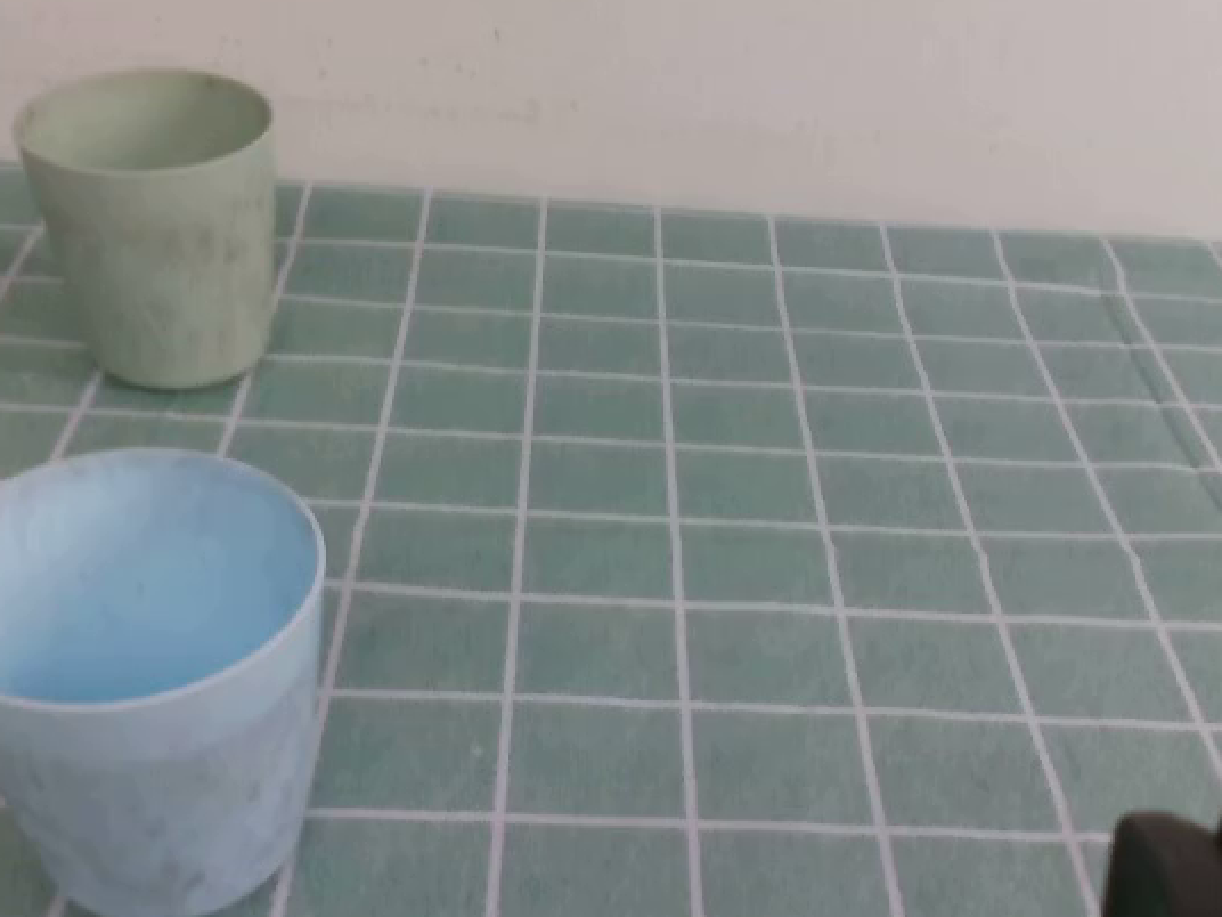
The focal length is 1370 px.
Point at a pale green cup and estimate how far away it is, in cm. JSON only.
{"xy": [192, 206], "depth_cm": 42.4}
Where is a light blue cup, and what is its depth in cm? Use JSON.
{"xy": [126, 598], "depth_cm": 32.2}
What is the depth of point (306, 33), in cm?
56.8
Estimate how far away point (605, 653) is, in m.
0.397
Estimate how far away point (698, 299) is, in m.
0.559
